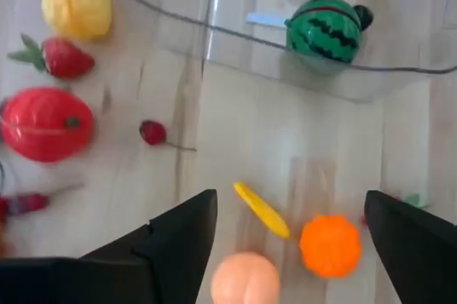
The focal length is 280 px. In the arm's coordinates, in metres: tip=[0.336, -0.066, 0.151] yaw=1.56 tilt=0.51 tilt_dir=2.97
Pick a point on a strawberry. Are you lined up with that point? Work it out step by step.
Strawberry: pixel (58, 56)
Spot straight below the gripper: (265, 199)
Offset right in the image ≈ -0.175 m
Offset up in the image ≈ 0.116 m
Image right, in the arm's axes = (cos(yaw), sin(yaw)) = (cos(1.56), sin(1.56)) = (0.011, 1.000)
Image up, in the arm's axes = (-sin(yaw), cos(yaw)) = (-1.000, 0.011)
Move = offset right * image right + offset up * image up = -0.175 * (0.011, 1.000) + 0.116 * (-1.000, 0.011) = (-0.118, -0.174) m
Goal = tip + move = (0.336, -0.066) + (-0.118, -0.174) = (0.218, -0.240) m
Distance to move = sqrt((-0.118)^2 + (-0.174)^2) = 0.210 m
Lined up (within 0.02 m)? 0.210 >= 0.02, so no
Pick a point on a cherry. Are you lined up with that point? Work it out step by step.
Cherry: pixel (153, 132)
Spot straight below the gripper: (265, 199)
Offset right in the image ≈ -0.098 m
Offset up in the image ≈ 0.056 m
Image right, in the arm's axes = (cos(yaw), sin(yaw)) = (cos(1.56), sin(1.56)) = (0.011, 1.000)
Image up, in the arm's axes = (-sin(yaw), cos(yaw)) = (-1.000, 0.011)
Move = offset right * image right + offset up * image up = -0.098 * (0.011, 1.000) + 0.056 * (-1.000, 0.011) = (-0.057, -0.097) m
Goal = tip + move = (0.336, -0.066) + (-0.057, -0.097) = (0.279, -0.163) m
Distance to move = sqrt((-0.057)^2 + (-0.097)^2) = 0.113 m
Lined up (within 0.02 m)? 0.113 >= 0.02, so no
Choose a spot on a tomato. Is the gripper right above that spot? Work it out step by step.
Tomato: pixel (44, 123)
Spot straight below the gripper: (265, 199)
Offset right in the image ≈ -0.166 m
Offset up in the image ≈ 0.054 m
Image right, in the arm's axes = (cos(yaw), sin(yaw)) = (cos(1.56), sin(1.56)) = (0.011, 1.000)
Image up, in the arm's axes = (-sin(yaw), cos(yaw)) = (-1.000, 0.011)
Move = offset right * image right + offset up * image up = -0.166 * (0.011, 1.000) + 0.054 * (-1.000, 0.011) = (-0.056, -0.165) m
Goal = tip + move = (0.336, -0.066) + (-0.056, -0.165) = (0.280, -0.231) m
Distance to move = sqrt((-0.056)^2 + (-0.165)^2) = 0.174 m
Lined up (within 0.02 m)? 0.174 >= 0.02, so no
